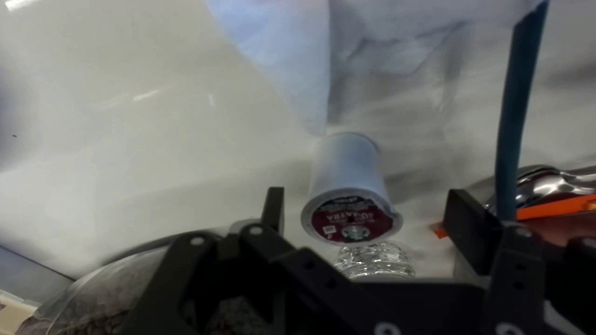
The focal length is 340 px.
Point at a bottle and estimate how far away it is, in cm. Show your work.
Location: (375, 257)
Opposite edges: (334, 261), (408, 258)
Apparent size = √((408 − 334)² + (261 − 258)²) = 74 px
Actual size ≈ 6.5 cm
Depth = focal length × actual size / apparent size = 340 × 6.5 / 74 = 29.9 cm
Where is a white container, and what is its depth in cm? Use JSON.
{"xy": [347, 168], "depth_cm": 17.0}
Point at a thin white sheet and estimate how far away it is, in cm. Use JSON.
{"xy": [284, 51], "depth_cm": 13.8}
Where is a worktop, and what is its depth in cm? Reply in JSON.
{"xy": [153, 140], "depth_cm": 19.5}
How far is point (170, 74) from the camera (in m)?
0.164
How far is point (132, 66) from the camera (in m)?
0.161
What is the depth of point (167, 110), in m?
0.179
